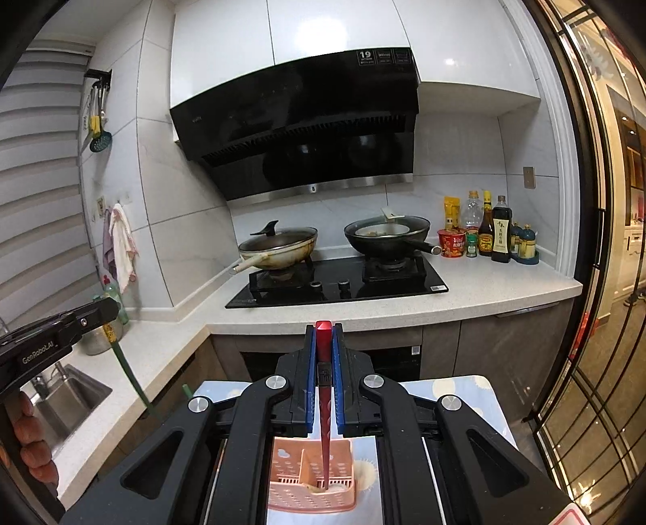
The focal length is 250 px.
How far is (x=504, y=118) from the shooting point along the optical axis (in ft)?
2.643

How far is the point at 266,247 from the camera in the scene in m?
0.873

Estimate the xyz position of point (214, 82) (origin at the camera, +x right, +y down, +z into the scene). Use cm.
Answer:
(-39.8, -68.3, 64.8)

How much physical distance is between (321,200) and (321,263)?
0.297 m

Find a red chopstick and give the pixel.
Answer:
(324, 423)

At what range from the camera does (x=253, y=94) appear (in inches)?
26.10

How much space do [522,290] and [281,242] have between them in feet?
2.785

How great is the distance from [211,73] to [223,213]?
2.277 ft

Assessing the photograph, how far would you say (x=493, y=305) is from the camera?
1.944 ft

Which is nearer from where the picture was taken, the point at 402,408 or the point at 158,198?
the point at 402,408

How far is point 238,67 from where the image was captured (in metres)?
0.623

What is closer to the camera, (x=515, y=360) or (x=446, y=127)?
(x=515, y=360)

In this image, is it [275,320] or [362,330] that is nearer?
[362,330]

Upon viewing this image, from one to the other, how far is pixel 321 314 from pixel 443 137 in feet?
3.191

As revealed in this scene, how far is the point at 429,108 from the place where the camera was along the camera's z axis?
85.8 cm

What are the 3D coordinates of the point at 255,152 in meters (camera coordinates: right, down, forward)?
(-0.288, -0.495, 0.933)

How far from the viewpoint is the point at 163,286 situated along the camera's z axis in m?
0.744

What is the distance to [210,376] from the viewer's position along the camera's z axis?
74.0cm
